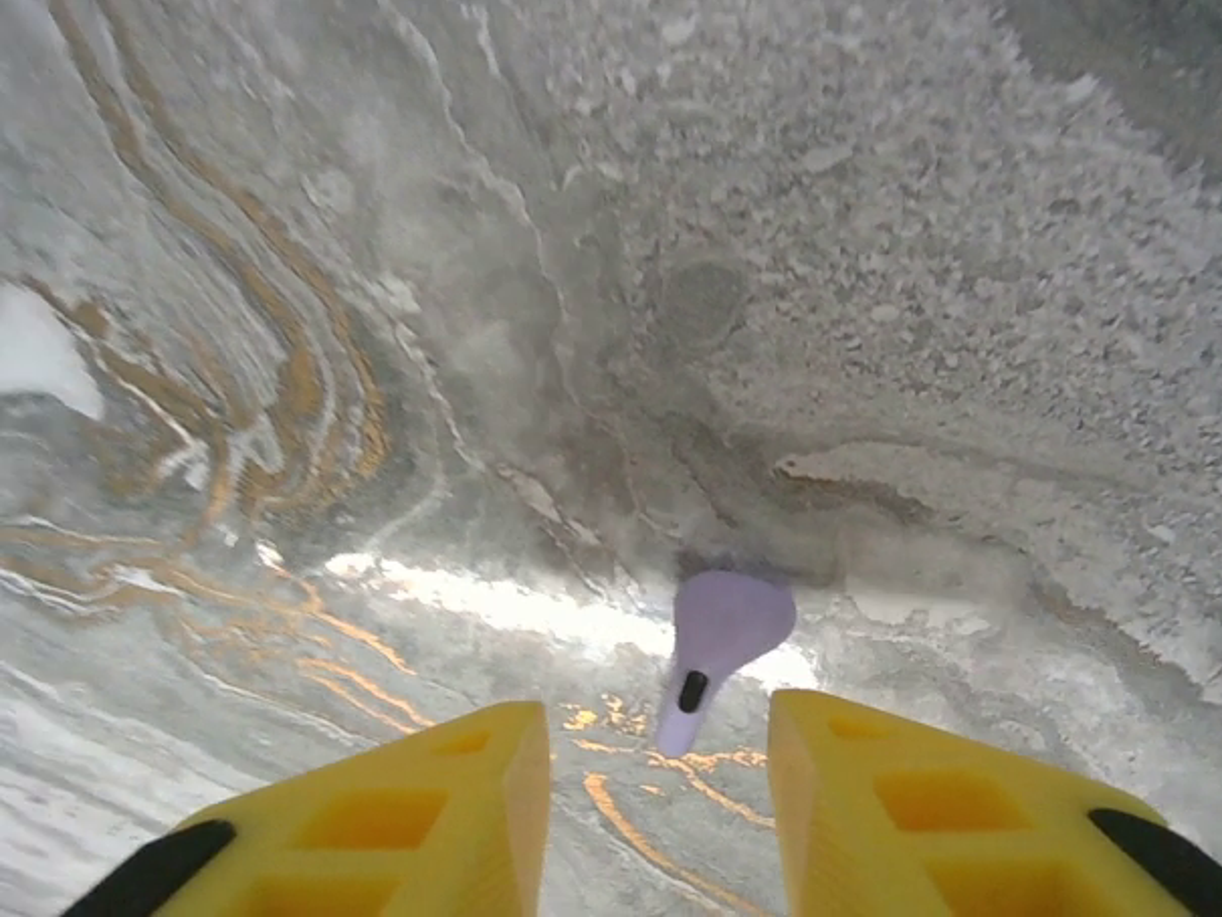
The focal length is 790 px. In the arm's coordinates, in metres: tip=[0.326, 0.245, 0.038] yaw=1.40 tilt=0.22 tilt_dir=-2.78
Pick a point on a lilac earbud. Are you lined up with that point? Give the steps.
Lilac earbud: at (726, 625)
Spot straight below the gripper: (669, 663)
Gap right in the picture ≈ 0.007 m
Gap up in the picture ≈ 0.004 m
Picture right, in the arm's axes = (cos(yaw), sin(yaw)) = (cos(1.40), sin(1.40)) = (0.170, 0.985)
Picture up, in the arm's axes = (-sin(yaw), cos(yaw)) = (-0.985, 0.170)
Move = gap right × picture right + gap up × picture up = 0.007 × (0.170, 0.985) + 0.004 × (-0.985, 0.170) = (-0.003, 0.008) m
Goal = tip + move = (0.326, 0.245) + (-0.003, 0.008) = (0.323, 0.253) m
Distance to move = √((-0.003)² + 0.008²) = 0.009 m
Lined up (within 0.02 m)? 0.009 < 0.02, so yes
